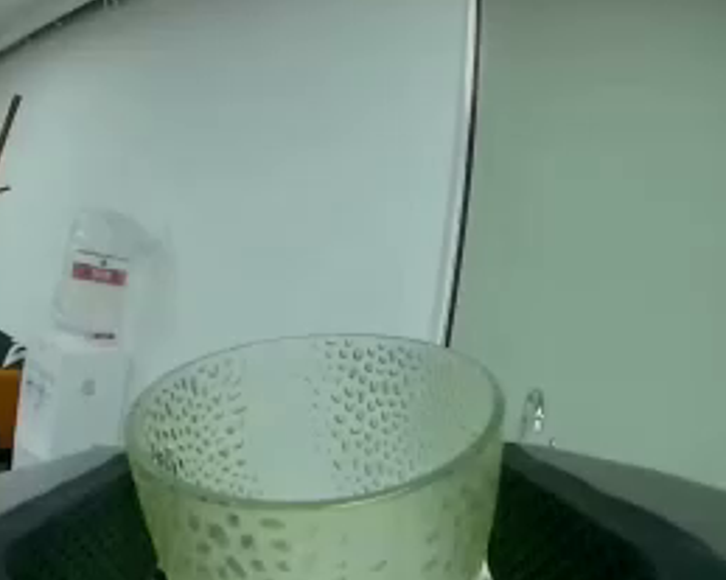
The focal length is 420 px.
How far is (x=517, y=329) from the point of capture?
1.153m

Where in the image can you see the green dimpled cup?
[318,508]

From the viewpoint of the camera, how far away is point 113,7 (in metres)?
1.888

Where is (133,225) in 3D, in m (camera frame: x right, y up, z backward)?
(-0.848, 0.225, -1.420)

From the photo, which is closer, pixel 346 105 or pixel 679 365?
pixel 679 365

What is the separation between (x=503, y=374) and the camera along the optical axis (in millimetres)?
1151

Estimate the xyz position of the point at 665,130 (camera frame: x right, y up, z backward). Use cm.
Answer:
(90.0, 44.4, -105.6)

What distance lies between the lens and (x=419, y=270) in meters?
1.121

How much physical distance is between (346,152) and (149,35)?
1.365 meters

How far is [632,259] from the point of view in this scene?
3.497 feet

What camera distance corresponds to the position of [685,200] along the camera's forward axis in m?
1.025

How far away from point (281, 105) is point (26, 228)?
63.52 inches

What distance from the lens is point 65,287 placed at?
1.270 meters

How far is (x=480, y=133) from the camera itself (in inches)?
48.95

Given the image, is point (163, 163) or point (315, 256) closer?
point (315, 256)

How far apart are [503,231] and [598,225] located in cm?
26.9

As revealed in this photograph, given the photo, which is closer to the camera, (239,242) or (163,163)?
(239,242)

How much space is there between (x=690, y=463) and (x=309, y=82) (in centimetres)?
161.3
